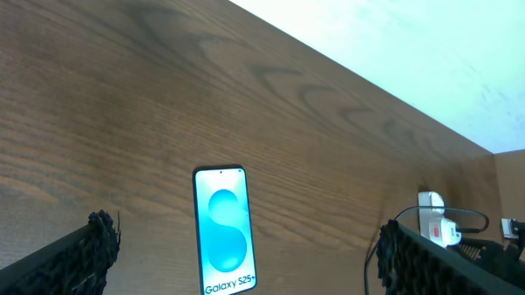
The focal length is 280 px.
- Am I to the right of the phone at pixel (x=223, y=220), meaning I should slide left? (Y/N)
- Y
